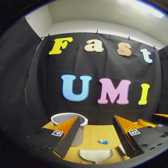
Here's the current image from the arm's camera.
Q: How far off is the wooden desktop at pixel (95, 133) from whoever took this picture? Measure in millimetres.
A: 523 millimeters.
Q: Looking at this photo, what's the depth of the surface at (67, 105)? Measure in millimetres.
A: 728 millimeters.
Q: Guess how far the surface at (45, 88) is from the lens. Measure in millimetres.
A: 774 millimeters.
Q: How far away does the surface at (149, 50) sit from the point where this was shot? Measure in millimetres.
A: 657 millimeters.
